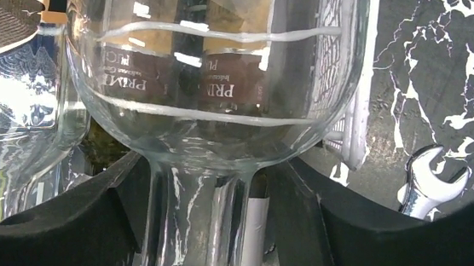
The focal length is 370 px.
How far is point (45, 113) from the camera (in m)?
0.13
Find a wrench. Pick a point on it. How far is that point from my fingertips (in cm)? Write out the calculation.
Where the fingertips would meet: pixel (209, 150), depth ≈ 14.9 cm
Wrench: pixel (425, 192), depth ≈ 24.3 cm
Forward = object depth - fingertip depth = 24.3 - 14.9 = 9.4 cm
Right of the fingertips ≈ 14.2 cm
Down from the fingertips ≈ 4.0 cm
Straight-line distance = √(forward² + right² + down²) = √(9.4² + 14.2² + 4.0²) = 17.5 cm
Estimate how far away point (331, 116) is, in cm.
10.6
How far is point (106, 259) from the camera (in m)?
0.08
